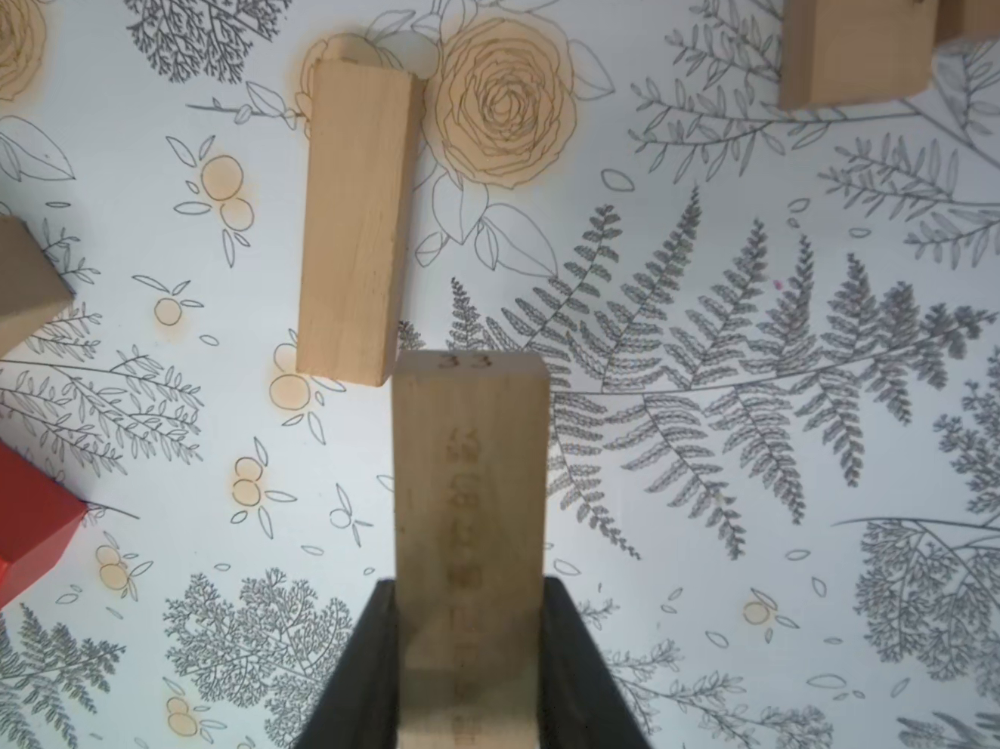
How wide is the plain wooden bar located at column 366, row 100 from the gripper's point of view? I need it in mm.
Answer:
27 mm
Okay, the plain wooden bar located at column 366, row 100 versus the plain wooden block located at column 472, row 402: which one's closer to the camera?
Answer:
the plain wooden block
